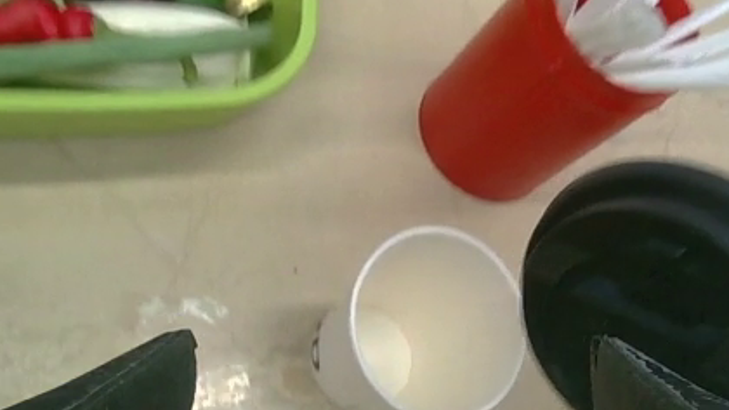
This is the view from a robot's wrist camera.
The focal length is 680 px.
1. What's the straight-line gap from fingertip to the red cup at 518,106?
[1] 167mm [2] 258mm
2
